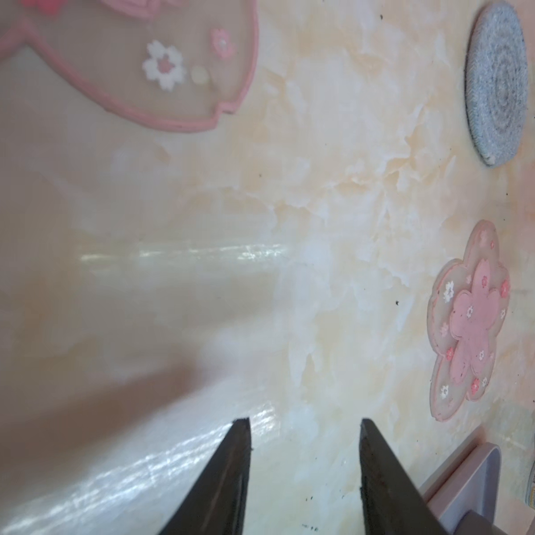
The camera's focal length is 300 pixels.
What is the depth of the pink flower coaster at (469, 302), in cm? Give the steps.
Physical size ≈ 15.6 cm
Edges: (441, 420), (487, 221)
Size in the image = √((487 - 441)² + (420 - 221)²) = 204 px
Depth = focal length × physical size / size in the image = 300 × 15.6 / 204 = 22.9 cm
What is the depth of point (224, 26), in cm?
9.6
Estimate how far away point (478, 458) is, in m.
0.273
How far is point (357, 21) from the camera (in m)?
0.133
